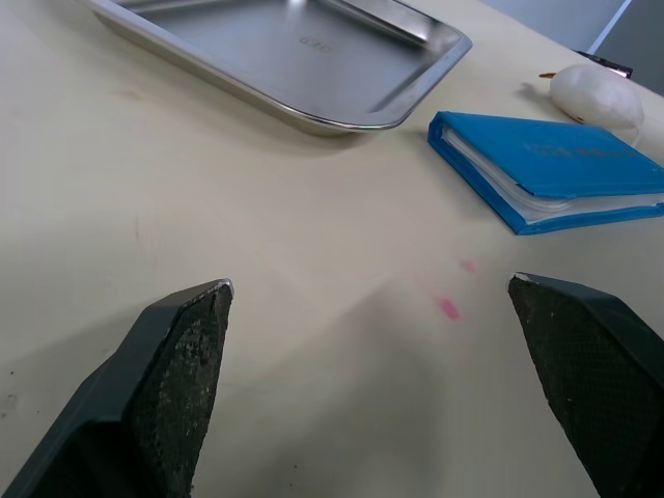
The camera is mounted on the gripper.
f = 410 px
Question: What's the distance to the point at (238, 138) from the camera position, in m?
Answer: The camera is separated from the point at (238, 138) by 0.182 m.

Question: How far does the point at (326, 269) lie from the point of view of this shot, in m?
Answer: The distance from the camera to the point at (326, 269) is 0.146 m.

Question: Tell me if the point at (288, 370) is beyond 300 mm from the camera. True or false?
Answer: false

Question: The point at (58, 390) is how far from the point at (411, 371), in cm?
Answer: Straight-line distance, the point at (411, 371) to the point at (58, 390): 9.3 cm.

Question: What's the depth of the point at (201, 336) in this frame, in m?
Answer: The point at (201, 336) lies at roughly 0.080 m from the camera.

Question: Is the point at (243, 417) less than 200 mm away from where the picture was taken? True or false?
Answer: true

